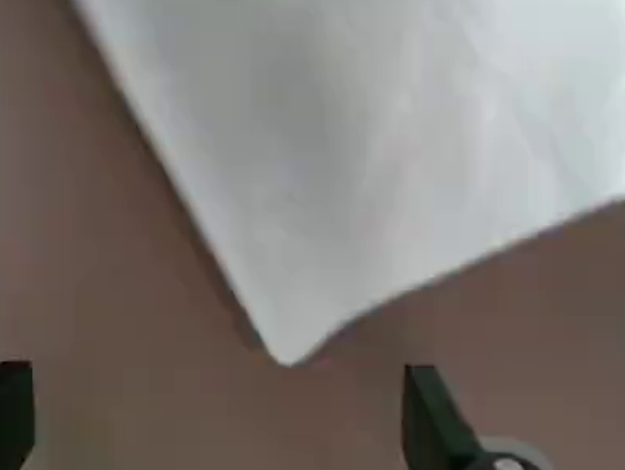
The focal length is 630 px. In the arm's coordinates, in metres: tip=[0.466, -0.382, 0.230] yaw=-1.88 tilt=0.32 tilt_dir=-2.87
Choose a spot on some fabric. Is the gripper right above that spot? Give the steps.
Fabric: pixel (420, 18)
Where the gripper would land: (175, 103)
Gap right in the image ≈ 0.147 m
Gap up in the image ≈ 0.045 m
Image right, in the arm's axes = (cos(yaw), sin(yaw)) = (cos(-1.88), sin(-1.88)) = (-0.304, -0.953)
Image up, in the arm's axes = (-sin(yaw), cos(yaw)) = (0.953, -0.304)
Move = gap right × image right + gap up × image up = 0.147 × (-0.304, -0.953) + 0.045 × (0.953, -0.304) = (-0.002, -0.154) m
New position = tip + move = (0.466, -0.382) + (-0.002, -0.154) = (0.464, -0.536) m
Length of the move = √((-0.002)² + (-0.154)²) = 0.154 m
Lined up (within 0.02 m)? 0.154 ≥ 0.02, so no
